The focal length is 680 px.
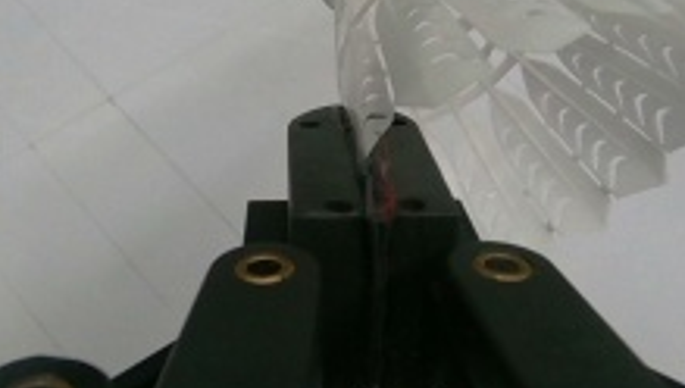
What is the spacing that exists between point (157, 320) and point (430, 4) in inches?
4.70

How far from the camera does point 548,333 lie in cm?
6.9

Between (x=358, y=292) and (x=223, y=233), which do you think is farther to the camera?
(x=223, y=233)

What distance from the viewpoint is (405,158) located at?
10.3 centimetres

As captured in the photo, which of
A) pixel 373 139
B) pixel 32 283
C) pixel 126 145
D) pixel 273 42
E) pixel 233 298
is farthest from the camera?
pixel 273 42

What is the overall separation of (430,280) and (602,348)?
0.081 feet

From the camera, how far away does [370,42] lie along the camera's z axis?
12.4 centimetres

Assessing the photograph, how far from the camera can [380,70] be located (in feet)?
0.401

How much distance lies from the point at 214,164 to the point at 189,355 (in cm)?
16.0

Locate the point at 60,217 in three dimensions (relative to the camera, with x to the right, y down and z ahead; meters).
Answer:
(-0.085, 0.007, 0.201)

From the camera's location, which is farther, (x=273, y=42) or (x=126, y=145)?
(x=273, y=42)

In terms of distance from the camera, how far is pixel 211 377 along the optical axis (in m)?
0.062

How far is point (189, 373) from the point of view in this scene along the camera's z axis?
0.062 metres

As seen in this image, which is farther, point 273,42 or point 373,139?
point 273,42

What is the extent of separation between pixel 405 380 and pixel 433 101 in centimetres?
5.0

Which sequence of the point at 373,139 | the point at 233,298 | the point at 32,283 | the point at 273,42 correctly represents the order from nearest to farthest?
the point at 233,298 → the point at 373,139 → the point at 32,283 → the point at 273,42

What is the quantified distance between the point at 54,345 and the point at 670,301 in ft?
0.624

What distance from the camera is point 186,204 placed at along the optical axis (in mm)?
211

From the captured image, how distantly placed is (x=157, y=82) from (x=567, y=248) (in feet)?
0.489

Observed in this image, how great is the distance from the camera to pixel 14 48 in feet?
0.750

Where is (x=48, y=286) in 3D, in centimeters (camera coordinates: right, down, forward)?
(-8.4, 2.6, 19.0)

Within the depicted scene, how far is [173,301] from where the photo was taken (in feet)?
0.639

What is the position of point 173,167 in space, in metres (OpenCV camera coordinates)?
(-0.054, -0.009, 0.217)
